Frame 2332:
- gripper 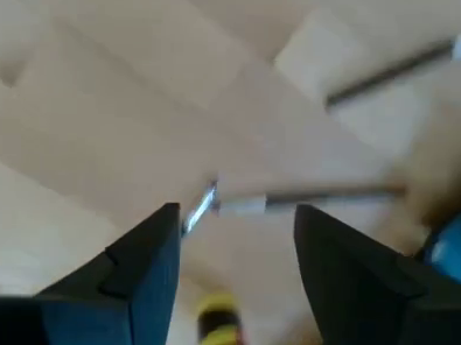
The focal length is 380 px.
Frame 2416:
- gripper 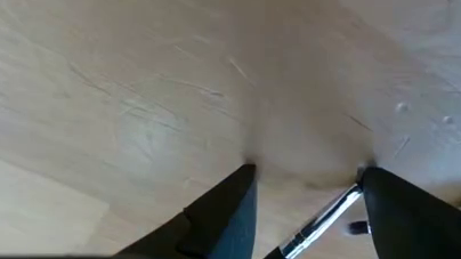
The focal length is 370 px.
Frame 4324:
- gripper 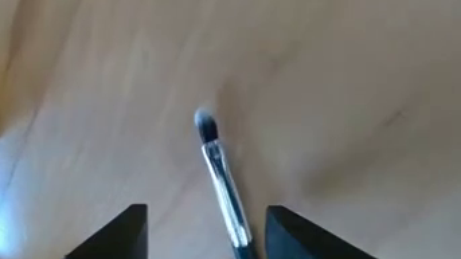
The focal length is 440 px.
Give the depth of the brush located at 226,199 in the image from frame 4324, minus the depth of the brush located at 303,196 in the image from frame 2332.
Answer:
-15.1 cm
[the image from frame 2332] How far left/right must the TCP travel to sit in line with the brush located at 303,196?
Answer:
right by 5.7 cm
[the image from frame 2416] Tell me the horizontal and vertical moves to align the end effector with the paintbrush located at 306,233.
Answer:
left by 0.2 cm / down by 2.2 cm
